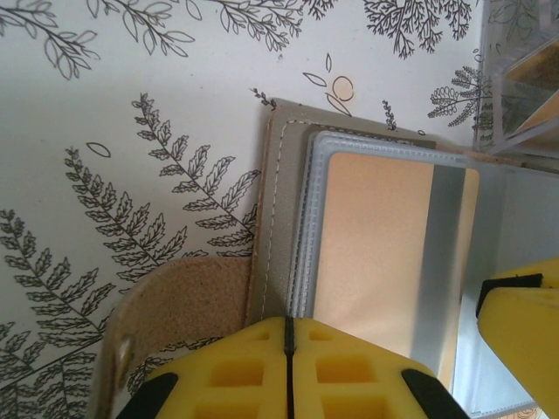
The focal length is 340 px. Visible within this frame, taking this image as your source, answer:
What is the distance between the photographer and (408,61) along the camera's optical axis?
4.32 inches

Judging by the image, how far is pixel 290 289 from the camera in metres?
0.094

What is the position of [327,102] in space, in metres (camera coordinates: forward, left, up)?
(0.099, -0.013, 0.031)

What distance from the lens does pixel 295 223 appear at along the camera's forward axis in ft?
0.306

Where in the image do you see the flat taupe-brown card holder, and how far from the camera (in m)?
(278, 210), 0.091 m

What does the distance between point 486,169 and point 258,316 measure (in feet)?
0.310

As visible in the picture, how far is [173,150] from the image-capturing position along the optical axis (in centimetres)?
8.3

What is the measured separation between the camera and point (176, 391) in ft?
0.190

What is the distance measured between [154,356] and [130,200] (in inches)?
1.55

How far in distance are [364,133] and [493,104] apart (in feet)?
0.188

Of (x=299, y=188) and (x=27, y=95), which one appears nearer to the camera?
(x=27, y=95)

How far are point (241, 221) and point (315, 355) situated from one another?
39mm

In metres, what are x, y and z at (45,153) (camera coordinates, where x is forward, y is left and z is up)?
(0.072, 0.051, 0.012)

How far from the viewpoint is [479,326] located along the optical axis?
99mm

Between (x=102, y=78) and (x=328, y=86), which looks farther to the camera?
(x=328, y=86)

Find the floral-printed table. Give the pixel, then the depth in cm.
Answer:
[132,97], 7.8 cm

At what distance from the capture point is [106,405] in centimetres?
8.0

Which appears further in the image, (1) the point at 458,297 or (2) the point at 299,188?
(1) the point at 458,297

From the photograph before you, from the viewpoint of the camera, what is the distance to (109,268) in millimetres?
79

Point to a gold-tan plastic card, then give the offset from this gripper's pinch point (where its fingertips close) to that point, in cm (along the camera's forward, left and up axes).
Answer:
[371,236], offset (1.0, -2.5, 2.6)
